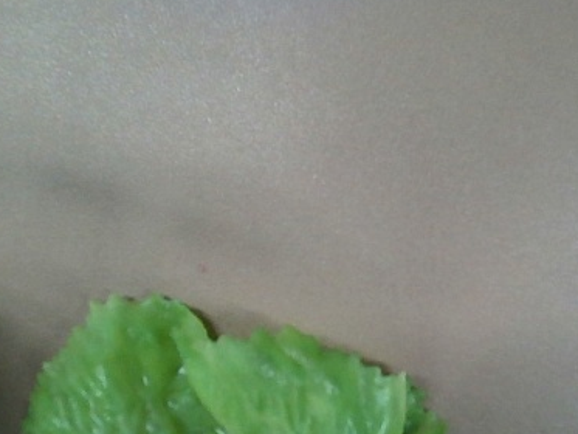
Q1. How much distance separates the camera from the spot at pixel [42, 425]? I need it in centimeters. A rough figure will do.
A1. 16

Q2. Let me know whether the spot at pixel [553, 56] is farther from the camera than 7 cm.
A2. Yes

Q3. If I drew a straight line from the spot at pixel [3, 355] to the spot at pixel [135, 433], how long would it be? I need it in centimeters. A rough figure will do.
A3. 5

Q4. What distance is the spot at pixel [65, 244] from the camera at? I need it in centimeters. A rough figure will do.
A4. 17

Q5. what depth is the spot at pixel [3, 355] at
I need it in centimeters. A rough figure will do.
A5. 17

Q6. From where this photo was taken, how far away is the spot at pixel [135, 433]? I need it in centimeters. A rough figure will do.
A6. 15

Q7. Give the depth of the spot at pixel [431, 76] relative to the camera. I need it in centimeters. A rough figure will do.
A7. 16

